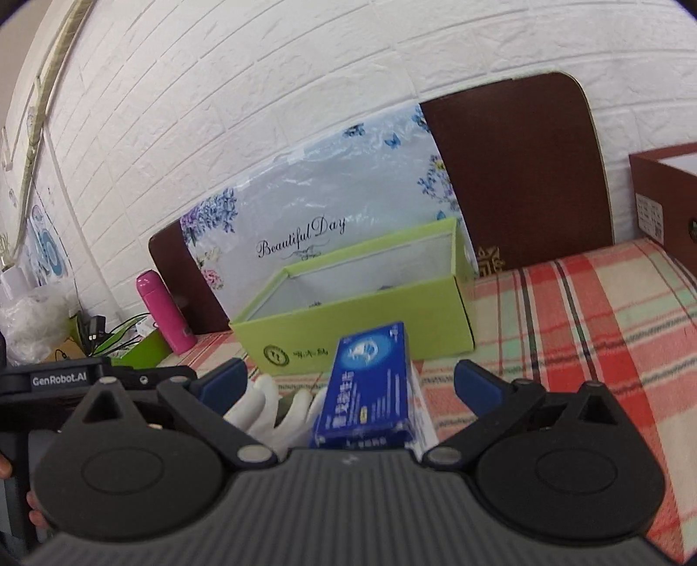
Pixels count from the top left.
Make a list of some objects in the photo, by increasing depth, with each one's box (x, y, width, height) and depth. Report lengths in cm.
1. green open box: [230, 219, 244, 155]; 43.7 cm
2. pink bottle: [136, 270, 61, 85]; 60.5 cm
3. green tray: [110, 330, 62, 39]; 61.9 cm

